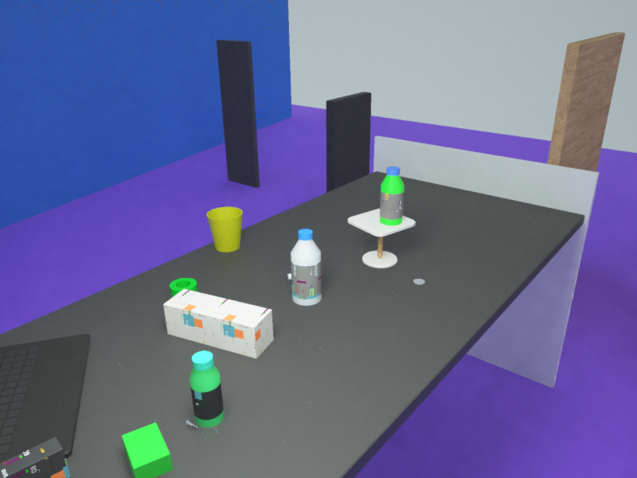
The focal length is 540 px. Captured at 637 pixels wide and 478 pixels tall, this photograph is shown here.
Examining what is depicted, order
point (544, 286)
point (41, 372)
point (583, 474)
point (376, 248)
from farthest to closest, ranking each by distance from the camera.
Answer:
1. point (544, 286)
2. point (583, 474)
3. point (376, 248)
4. point (41, 372)

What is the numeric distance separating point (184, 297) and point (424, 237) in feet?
2.27

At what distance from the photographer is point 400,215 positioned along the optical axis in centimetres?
125.1

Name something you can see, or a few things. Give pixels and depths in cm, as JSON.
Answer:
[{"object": "box", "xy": [220, 323], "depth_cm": 97.8}, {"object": "bottle", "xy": [306, 270], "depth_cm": 110.7}]

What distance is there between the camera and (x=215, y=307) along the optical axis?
1007mm

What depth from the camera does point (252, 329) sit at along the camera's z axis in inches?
37.41

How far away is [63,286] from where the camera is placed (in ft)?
8.31

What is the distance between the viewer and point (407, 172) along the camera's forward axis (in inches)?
75.68

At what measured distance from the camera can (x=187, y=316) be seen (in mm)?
1008

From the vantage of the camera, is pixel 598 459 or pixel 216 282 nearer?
pixel 216 282

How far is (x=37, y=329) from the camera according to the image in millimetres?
1071

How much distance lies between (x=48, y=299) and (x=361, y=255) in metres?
1.72

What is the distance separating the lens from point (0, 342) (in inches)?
40.56

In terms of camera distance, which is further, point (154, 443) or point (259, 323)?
point (259, 323)

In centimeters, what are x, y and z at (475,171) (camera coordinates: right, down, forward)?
(51.3, -22.0, 175.7)

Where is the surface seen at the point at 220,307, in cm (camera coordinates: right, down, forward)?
(-18.4, 12.8, 100.9)

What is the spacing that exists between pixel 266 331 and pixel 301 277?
16.3 cm

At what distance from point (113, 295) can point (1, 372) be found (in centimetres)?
29.6
